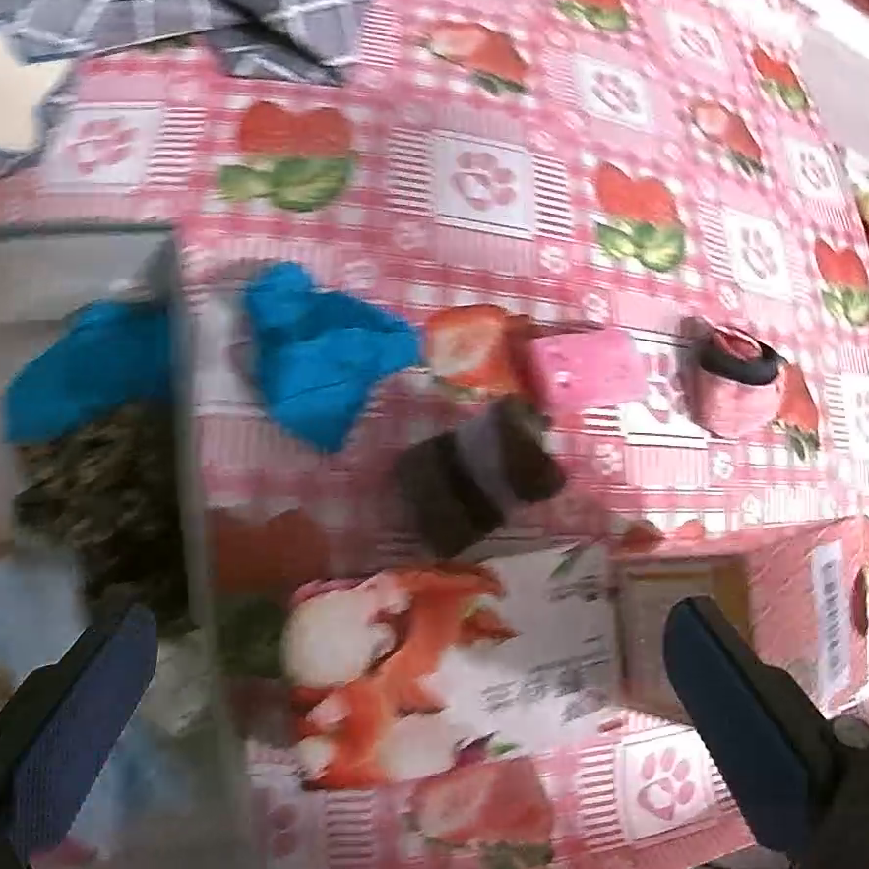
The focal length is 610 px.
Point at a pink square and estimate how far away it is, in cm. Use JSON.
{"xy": [589, 371], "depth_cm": 33.1}
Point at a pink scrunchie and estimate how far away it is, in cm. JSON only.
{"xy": [734, 374], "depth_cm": 34.3}
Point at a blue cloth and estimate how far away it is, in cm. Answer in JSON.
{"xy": [80, 378], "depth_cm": 23.6}
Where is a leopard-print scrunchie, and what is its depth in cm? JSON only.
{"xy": [98, 486], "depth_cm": 22.3}
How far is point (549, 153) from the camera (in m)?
0.384
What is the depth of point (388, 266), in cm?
33.8
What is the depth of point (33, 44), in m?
0.268
